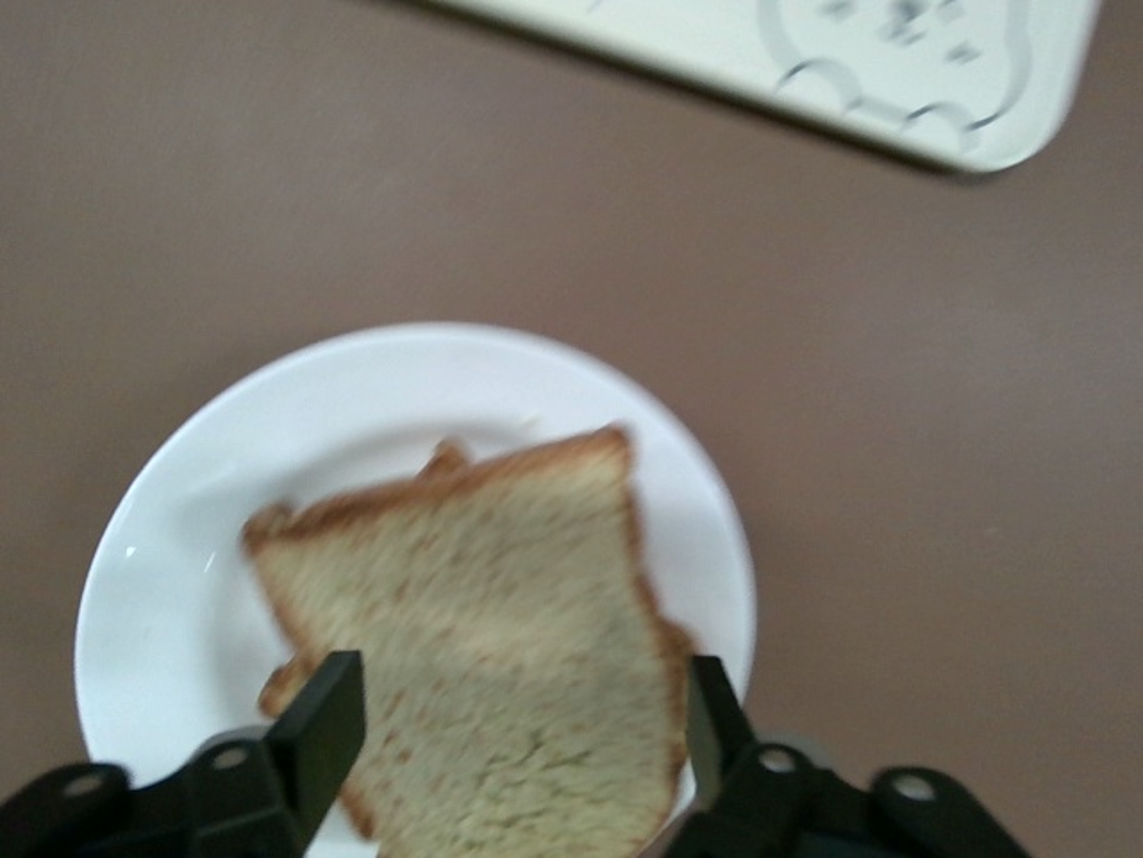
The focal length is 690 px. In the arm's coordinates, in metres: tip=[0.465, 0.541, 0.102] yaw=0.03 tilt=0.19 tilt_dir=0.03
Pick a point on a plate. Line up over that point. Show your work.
Plate: pixel (170, 492)
Going straight down, the gripper lands at: (511, 617)
Offset right in the picture ~ -0.103 m
Offset up in the picture ~ 0.036 m
Picture right, in the arm's axes = (cos(yaw), sin(yaw)) = (cos(0.03), sin(0.03)) = (1.000, 0.030)
Picture up, in the arm's axes = (-sin(yaw), cos(yaw)) = (-0.030, 1.000)
Move = offset right * picture right + offset up * picture up = -0.103 * (1.000, 0.030) + 0.036 * (-0.030, 1.000) = (-0.104, 0.033) m
Target = tip + move = (0.465, 0.541) + (-0.104, 0.033) = (0.361, 0.574) m
Distance to move = sqrt((-0.104)**2 + 0.033**2) = 0.109 m
Lined up already (within 0.02 m)? 0.109 >= 0.02, so no
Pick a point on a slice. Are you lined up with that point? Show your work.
Slice: pixel (483, 626)
Going straight down, the gripper lands at: (511, 617)
Offset right in the picture ~ -0.008 m
Offset up in the picture ~ -0.003 m
Picture right, in the arm's axes = (cos(yaw), sin(yaw)) = (cos(0.03), sin(0.03)) = (1.000, 0.030)
Picture up, in the arm's axes = (-sin(yaw), cos(yaw)) = (-0.030, 1.000)
Move = offset right * picture right + offset up * picture up = -0.008 * (1.000, 0.030) + (-0.003) * (-0.030, 1.000) = (-0.008, -0.003) m
Target = tip + move = (0.465, 0.541) + (-0.008, -0.003) = (0.457, 0.538) m
Distance to move = sqrt((-0.008)**2 + (-0.003)**2) = 0.009 m
Lined up (within 0.02 m)? 0.009 < 0.02, so yes
